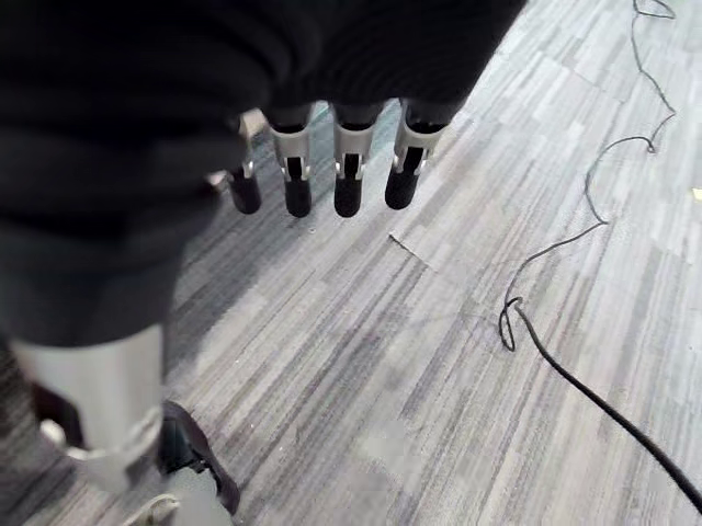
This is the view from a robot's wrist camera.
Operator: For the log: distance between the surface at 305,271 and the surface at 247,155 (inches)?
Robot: 23in
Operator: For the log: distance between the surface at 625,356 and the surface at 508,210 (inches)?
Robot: 16in
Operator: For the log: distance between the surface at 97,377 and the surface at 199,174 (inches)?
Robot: 3in
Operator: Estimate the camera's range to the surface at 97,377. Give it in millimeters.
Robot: 110mm
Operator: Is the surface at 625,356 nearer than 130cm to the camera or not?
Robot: Yes
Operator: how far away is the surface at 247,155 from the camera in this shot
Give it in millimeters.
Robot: 77mm
